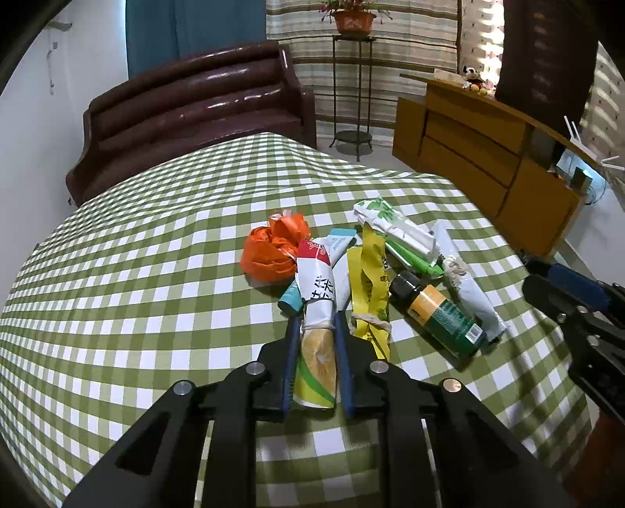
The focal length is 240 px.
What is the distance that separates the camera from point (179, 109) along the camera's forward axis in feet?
4.44

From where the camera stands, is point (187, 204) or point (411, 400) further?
point (187, 204)

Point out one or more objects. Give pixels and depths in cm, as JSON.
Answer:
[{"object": "yellow wrapper", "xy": [369, 297], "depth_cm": 13.8}, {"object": "orange bag", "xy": [270, 250], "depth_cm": 14.4}, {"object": "dark green bottle", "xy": [438, 313], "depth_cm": 12.3}, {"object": "rolled snack packet", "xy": [318, 313], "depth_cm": 11.4}, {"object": "white rolled wrapper", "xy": [473, 289], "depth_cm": 13.4}]

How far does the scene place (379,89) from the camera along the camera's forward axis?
1446mm

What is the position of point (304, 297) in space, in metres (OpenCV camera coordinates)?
(-0.006, 0.018, 0.119)

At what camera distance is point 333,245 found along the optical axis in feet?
0.59

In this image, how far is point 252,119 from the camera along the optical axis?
140.9cm

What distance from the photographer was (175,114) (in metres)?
1.34

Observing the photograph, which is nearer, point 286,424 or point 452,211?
point 286,424

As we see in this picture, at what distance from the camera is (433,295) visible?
0.13m

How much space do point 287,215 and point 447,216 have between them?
0.16 metres

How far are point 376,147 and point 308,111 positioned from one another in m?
0.72

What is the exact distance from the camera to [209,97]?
1.42 metres

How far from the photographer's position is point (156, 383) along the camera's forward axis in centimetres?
11.5

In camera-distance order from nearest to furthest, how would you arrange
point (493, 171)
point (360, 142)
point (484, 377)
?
point (484, 377), point (493, 171), point (360, 142)

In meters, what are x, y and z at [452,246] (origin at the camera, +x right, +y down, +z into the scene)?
(0.108, -0.012, 0.167)

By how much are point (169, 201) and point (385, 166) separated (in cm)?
155.5

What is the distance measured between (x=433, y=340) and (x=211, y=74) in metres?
2.13
